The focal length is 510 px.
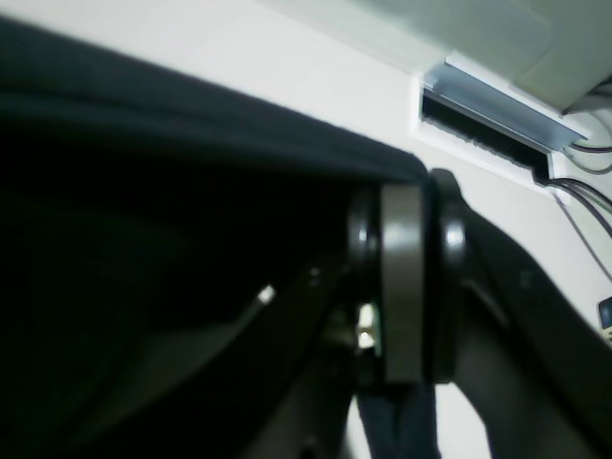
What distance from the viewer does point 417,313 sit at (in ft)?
0.31

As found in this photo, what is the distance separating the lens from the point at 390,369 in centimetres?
9.8

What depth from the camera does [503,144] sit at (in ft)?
1.93

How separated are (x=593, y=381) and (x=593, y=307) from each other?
57.6 centimetres

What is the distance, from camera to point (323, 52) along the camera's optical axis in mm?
540

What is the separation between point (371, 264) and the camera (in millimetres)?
96

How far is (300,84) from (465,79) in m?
0.20

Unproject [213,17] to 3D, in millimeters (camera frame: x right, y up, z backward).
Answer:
(-83, 200, -503)

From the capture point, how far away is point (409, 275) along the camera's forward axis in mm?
93

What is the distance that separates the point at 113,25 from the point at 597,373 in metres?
0.48

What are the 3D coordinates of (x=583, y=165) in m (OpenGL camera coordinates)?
(0.382, 0.089, -0.636)

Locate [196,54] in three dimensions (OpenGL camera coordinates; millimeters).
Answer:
(-93, 155, -480)

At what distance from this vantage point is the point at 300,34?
53.6 cm

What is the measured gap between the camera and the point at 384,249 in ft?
0.31

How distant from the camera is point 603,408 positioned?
0.170ft

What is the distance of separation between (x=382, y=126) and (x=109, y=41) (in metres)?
0.25
